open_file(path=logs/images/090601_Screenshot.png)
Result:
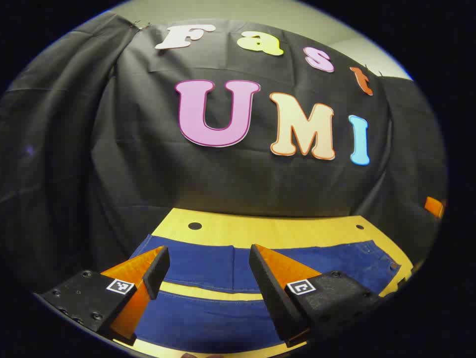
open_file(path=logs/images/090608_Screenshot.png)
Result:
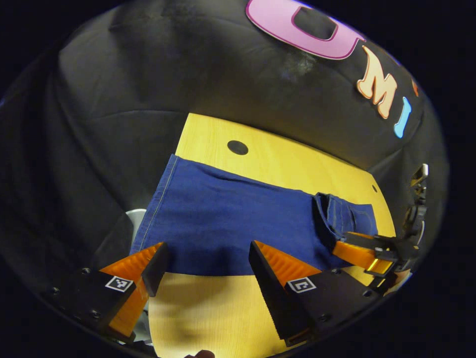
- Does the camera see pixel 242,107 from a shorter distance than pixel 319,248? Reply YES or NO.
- NO
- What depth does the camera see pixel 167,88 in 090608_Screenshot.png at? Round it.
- I'd say 0.36 meters.
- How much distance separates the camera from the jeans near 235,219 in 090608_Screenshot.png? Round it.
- Looks like 0.29 meters.
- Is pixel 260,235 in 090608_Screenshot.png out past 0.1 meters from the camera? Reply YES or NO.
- YES
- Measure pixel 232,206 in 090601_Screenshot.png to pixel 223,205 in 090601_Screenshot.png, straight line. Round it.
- Around 0.04 meters, point to point.
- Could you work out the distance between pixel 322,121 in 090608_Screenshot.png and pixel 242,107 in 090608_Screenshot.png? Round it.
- They're about 0.29 meters apart.
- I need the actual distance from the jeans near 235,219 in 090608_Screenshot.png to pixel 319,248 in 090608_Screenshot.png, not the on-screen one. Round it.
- About 0.21 meters apart.
